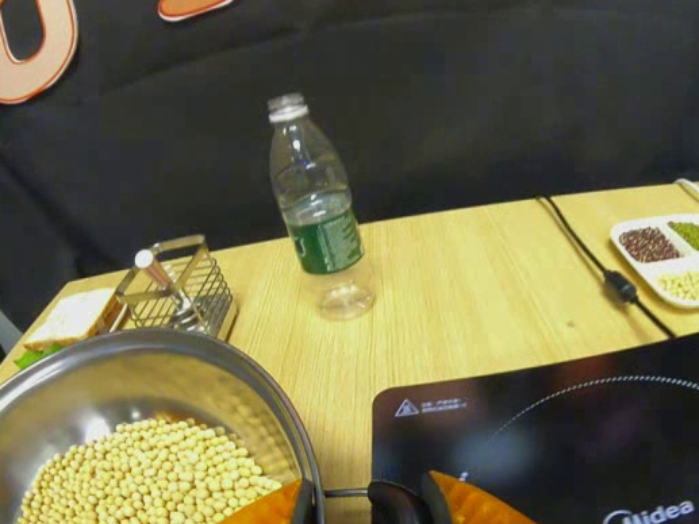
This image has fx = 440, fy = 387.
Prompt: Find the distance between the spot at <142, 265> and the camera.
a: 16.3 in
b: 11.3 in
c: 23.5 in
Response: b

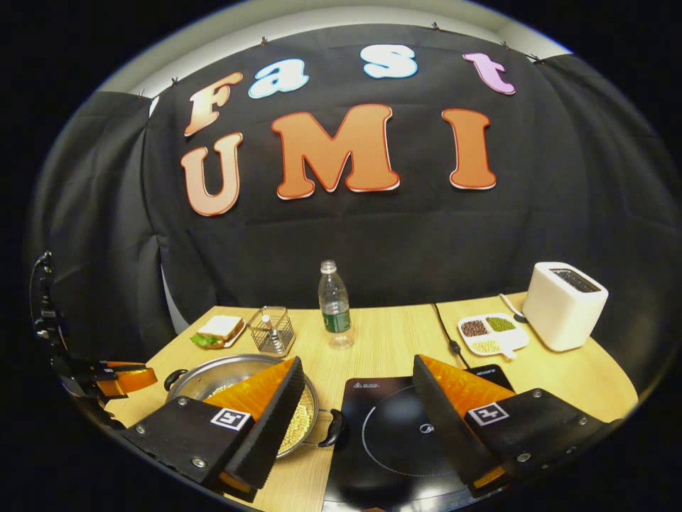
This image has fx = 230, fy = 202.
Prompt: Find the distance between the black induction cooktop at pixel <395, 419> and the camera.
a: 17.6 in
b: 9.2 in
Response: b

